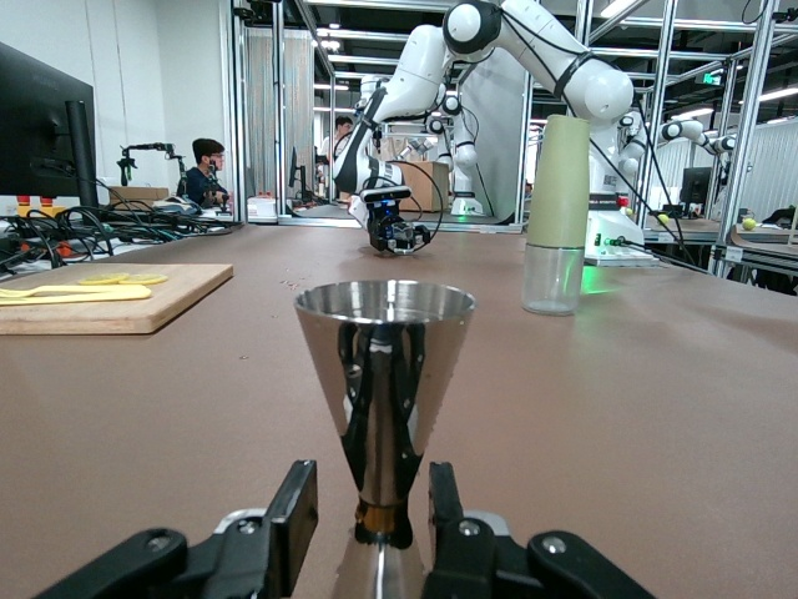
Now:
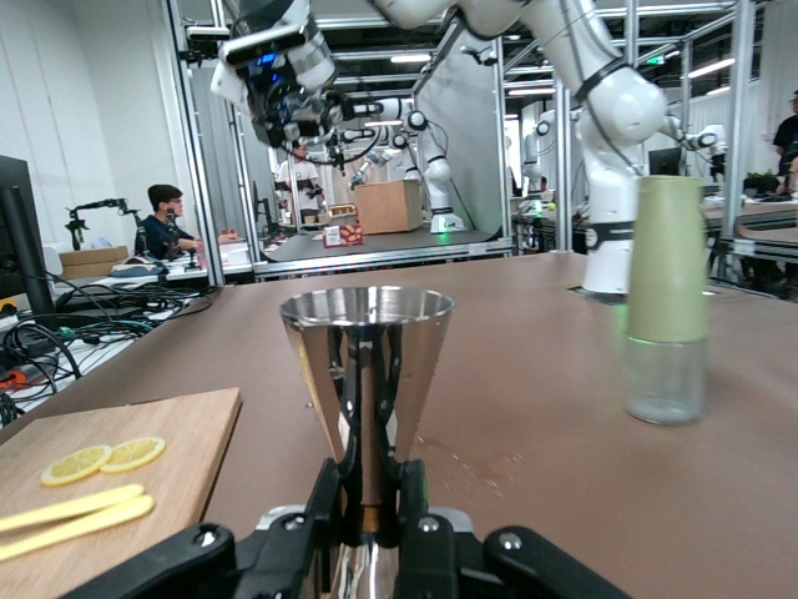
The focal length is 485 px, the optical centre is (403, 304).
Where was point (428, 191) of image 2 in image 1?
[454, 175]
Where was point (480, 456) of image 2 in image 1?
hidden
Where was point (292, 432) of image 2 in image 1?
[264, 290]
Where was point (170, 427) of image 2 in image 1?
[174, 273]
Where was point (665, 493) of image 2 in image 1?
[510, 335]
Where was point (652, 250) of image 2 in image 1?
[546, 173]
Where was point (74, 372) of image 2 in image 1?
[108, 251]
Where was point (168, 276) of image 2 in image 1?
[201, 216]
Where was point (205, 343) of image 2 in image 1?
[217, 249]
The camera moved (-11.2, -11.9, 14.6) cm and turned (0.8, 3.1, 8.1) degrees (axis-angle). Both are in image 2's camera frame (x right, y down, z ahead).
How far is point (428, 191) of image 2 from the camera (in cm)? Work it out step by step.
Match in image 1: (454, 175)
Lens distortion: small
With the camera's turn undone = (454, 175) rotated by (-0.8, -3.1, -8.1) degrees = (409, 179)
Parallax in x = 409 - 428 = -19 px
Pixels from centre = 409 - 403 = 6 px
Depth = (focal length * move right - pixels from centre * move ahead) / parallax = (485 * (-11.2) - 6 * 14.6) / (-19) = (-5432 - 87.6) / (-19) = -5519.6 / (-19) = 290.5 cm
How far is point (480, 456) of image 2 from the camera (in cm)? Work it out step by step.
Match in image 1: hidden, so can't triangulate
Depth by eye ~ 44.3 cm
